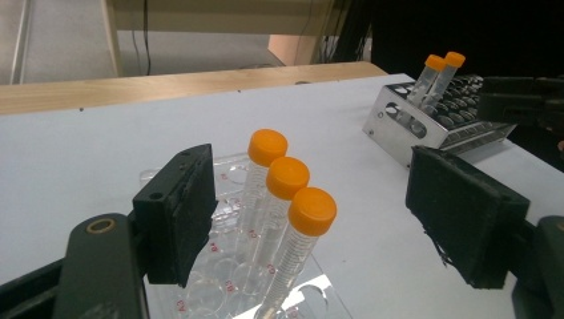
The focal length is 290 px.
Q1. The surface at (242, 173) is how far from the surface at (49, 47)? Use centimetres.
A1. Roughly 214.0 centimetres.

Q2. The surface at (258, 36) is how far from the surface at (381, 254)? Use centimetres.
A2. Roughly 258.0 centimetres.

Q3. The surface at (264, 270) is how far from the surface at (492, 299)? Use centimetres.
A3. Roughly 22.6 centimetres.

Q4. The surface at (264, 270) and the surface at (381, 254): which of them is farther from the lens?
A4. The surface at (381, 254).

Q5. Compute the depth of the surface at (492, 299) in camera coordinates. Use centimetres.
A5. Roughly 25.2 centimetres.

